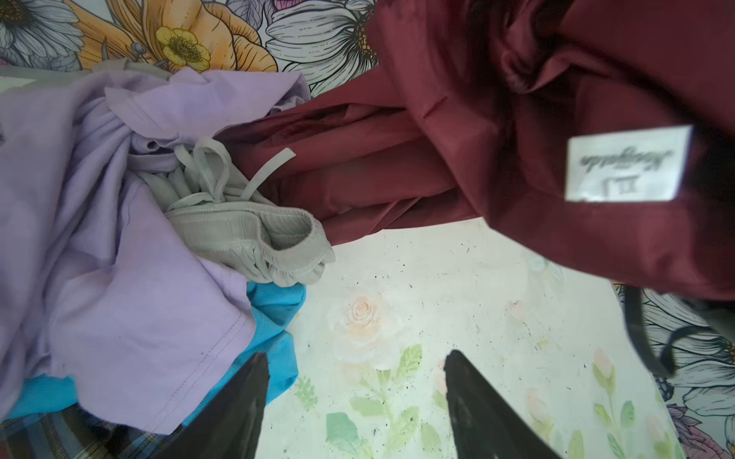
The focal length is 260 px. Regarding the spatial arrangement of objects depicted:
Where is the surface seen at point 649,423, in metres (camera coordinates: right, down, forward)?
(0.515, 0.334, 0.457)

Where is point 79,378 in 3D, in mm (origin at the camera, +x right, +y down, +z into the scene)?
(-176, 93, 162)

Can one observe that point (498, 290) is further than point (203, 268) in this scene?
Yes

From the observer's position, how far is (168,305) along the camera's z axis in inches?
6.61

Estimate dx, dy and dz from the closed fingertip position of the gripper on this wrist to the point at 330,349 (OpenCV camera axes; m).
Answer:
(-0.035, 0.101, 0.233)

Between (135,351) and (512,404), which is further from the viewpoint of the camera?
(512,404)

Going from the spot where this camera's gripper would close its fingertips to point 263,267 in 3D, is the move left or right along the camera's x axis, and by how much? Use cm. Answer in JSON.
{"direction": "left", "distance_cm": 7.7}

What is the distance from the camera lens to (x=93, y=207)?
186 millimetres

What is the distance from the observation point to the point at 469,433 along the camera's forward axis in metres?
0.08

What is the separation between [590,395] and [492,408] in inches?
22.13

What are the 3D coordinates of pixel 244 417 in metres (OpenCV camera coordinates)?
(-0.033, 0.053, 0.074)

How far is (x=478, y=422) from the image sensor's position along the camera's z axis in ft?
0.24

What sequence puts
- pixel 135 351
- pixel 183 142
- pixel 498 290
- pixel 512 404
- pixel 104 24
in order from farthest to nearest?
pixel 498 290 → pixel 512 404 → pixel 104 24 → pixel 183 142 → pixel 135 351

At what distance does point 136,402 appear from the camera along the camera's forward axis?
165mm

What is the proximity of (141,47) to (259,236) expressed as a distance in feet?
1.13

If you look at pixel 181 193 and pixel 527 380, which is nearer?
pixel 181 193

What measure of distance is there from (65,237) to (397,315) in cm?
34.2

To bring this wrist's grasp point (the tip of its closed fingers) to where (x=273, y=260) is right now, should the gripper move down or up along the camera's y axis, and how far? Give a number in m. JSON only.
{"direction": "up", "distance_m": 0.024}

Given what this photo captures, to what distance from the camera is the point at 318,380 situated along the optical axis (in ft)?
1.02

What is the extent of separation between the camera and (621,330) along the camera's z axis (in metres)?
0.51

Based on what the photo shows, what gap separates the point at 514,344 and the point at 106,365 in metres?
0.50

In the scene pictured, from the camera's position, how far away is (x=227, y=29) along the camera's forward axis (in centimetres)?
34.1

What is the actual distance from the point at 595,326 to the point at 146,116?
741mm

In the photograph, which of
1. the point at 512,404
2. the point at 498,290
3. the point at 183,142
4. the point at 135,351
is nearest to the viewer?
the point at 135,351

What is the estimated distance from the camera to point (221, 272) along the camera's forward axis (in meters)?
0.19

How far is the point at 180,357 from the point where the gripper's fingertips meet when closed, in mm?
143

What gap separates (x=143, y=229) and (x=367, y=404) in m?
0.30
